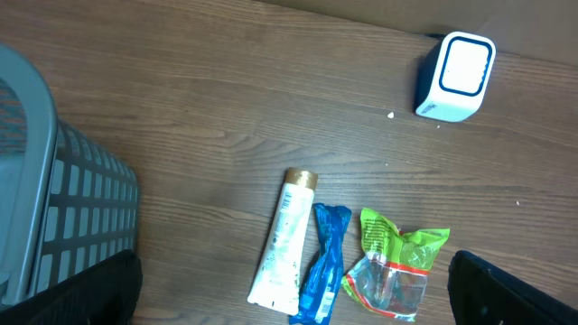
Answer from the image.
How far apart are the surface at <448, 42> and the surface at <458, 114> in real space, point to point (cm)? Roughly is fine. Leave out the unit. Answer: 12
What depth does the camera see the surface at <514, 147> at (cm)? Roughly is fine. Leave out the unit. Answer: 53
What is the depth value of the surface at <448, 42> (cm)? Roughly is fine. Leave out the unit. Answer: 45
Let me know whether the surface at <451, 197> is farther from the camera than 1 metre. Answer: No
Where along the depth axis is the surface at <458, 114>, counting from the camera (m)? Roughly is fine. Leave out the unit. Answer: 0.49
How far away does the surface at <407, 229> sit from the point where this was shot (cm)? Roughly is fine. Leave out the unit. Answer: 49
